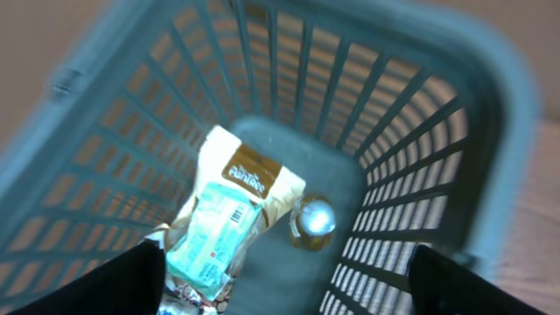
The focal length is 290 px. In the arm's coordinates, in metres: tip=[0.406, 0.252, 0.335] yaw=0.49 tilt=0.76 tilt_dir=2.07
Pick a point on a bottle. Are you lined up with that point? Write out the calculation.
Bottle: pixel (311, 217)
Spot straight below the gripper: (282, 251)
Error right in the image ≈ 0.025 m
Error up in the image ≈ 0.028 m
Image right, in the arm's axes = (cos(yaw), sin(yaw)) = (cos(0.49), sin(0.49)) = (0.882, 0.471)
Image up, in the arm's axes = (-sin(yaw), cos(yaw)) = (-0.471, 0.882)
Move = error right × image right + error up × image up = 0.025 × (0.882, 0.471) + 0.028 × (-0.471, 0.882) = (0.009, 0.036) m
Goal = tip + move = (0.406, 0.252) + (0.009, 0.036) = (0.415, 0.288) m
Length of the move = √(0.009² + 0.036²) = 0.037 m
Lined up (within 0.02 m)? 0.037 ≥ 0.02, so no
